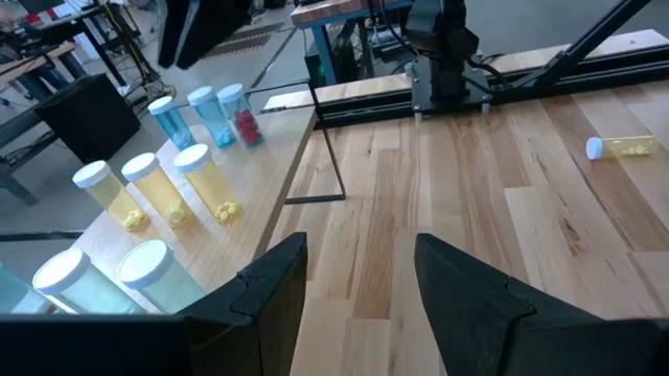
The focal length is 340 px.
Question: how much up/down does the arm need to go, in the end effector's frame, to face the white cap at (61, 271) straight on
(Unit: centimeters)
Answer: I'd say 4.7 cm down.

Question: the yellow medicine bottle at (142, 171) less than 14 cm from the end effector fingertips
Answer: Nope

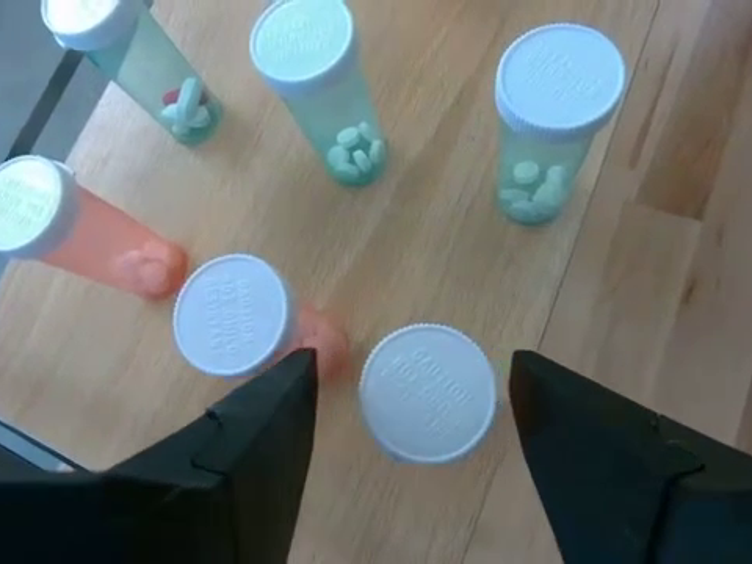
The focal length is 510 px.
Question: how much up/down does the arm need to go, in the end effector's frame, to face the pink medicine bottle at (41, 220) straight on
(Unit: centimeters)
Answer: I'd say 2.8 cm up.

